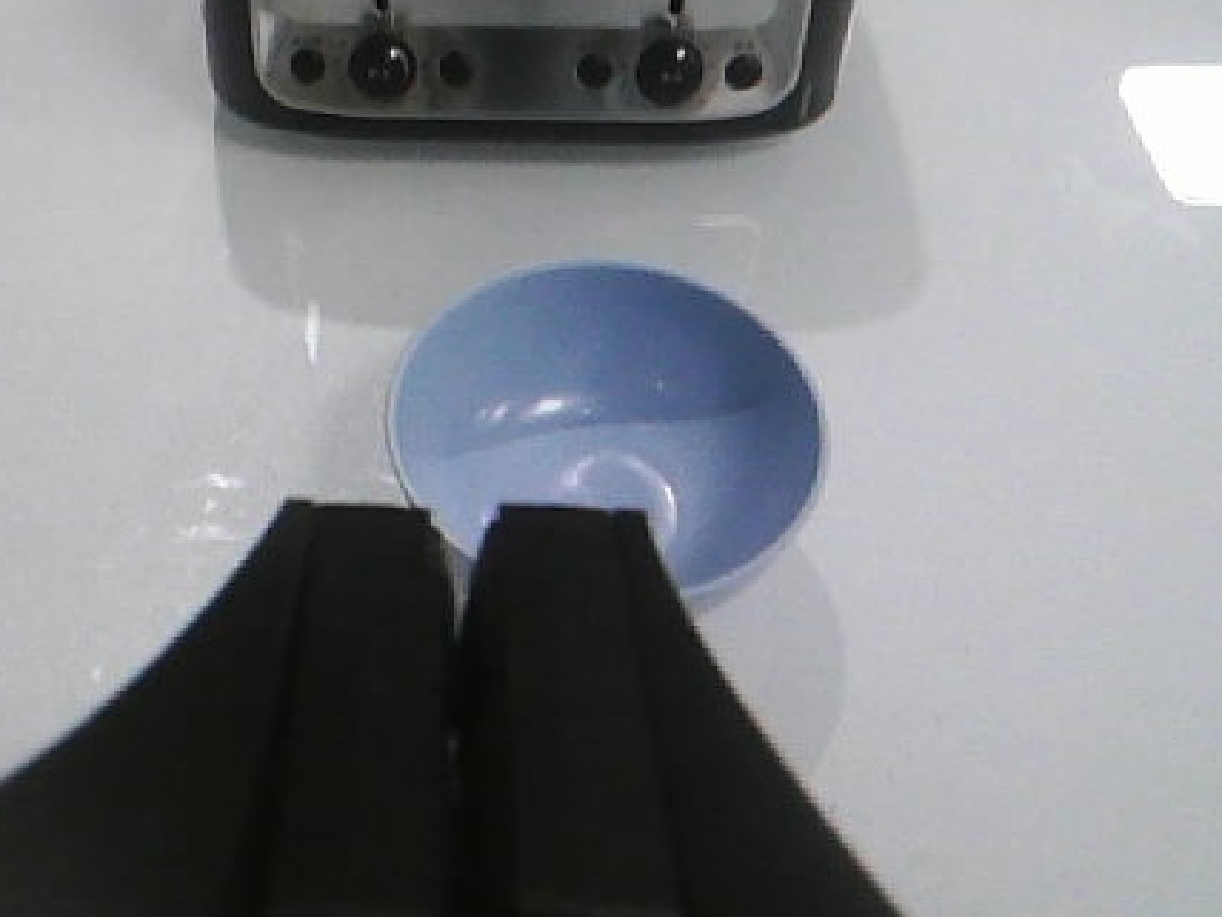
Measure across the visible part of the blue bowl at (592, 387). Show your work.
Actual size ≈ 13.3 cm
Edge pixels: (391, 389), (821, 452)
Size in the image = √((821 - 391)² + (452 - 389)²) = 435 px
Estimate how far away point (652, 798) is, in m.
0.079
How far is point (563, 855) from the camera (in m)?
0.074
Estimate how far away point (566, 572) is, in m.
0.104
